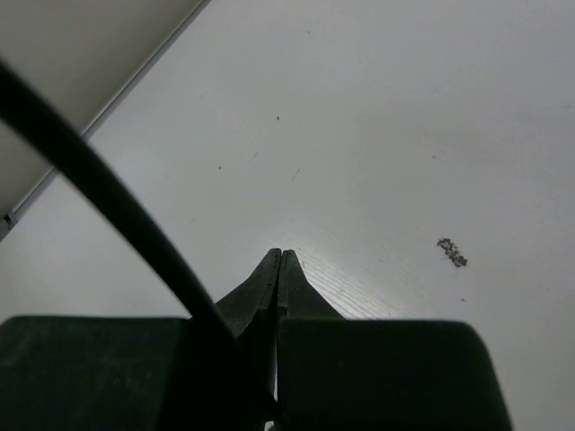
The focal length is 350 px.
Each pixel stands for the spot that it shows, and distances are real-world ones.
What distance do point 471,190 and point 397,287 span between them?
0.351 ft

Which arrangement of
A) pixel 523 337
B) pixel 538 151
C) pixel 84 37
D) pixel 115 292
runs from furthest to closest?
1. pixel 84 37
2. pixel 115 292
3. pixel 538 151
4. pixel 523 337

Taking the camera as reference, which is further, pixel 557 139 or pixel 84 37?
pixel 84 37

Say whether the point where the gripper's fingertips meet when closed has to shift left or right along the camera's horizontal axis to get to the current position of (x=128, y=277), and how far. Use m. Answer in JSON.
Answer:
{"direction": "left", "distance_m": 0.188}

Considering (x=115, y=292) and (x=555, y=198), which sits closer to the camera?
(x=555, y=198)

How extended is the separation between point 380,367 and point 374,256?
0.290 m

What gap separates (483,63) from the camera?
1.168 feet

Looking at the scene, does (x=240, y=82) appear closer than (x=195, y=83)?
Yes

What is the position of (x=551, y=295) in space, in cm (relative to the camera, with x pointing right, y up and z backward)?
(18.5, -6.0, -25.2)

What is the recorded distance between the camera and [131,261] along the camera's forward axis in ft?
1.366

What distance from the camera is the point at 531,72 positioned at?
333 mm

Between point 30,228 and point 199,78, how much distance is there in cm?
33.9

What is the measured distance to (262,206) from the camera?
0.381 m

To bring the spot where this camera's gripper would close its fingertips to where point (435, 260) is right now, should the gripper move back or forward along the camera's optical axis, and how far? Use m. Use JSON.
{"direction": "forward", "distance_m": 0.143}

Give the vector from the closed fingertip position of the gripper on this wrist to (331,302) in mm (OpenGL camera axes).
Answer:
(38, -59, -160)

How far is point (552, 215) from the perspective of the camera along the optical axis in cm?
27.4

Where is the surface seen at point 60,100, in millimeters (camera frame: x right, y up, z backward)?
(-398, 191, -591)

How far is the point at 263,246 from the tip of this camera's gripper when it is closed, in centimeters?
21.2

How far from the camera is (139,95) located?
1.860ft

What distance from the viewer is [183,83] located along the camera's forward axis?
1.757 ft

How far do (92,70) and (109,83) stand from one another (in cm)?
3.2

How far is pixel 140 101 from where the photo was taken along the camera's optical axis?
557 mm

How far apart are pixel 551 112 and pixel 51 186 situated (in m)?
0.658

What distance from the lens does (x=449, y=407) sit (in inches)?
1.13

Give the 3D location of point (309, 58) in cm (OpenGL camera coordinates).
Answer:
(1.8, 20.0, -45.5)

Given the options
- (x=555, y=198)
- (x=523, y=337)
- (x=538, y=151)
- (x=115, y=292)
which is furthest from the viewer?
(x=115, y=292)

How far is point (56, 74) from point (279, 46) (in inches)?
14.93
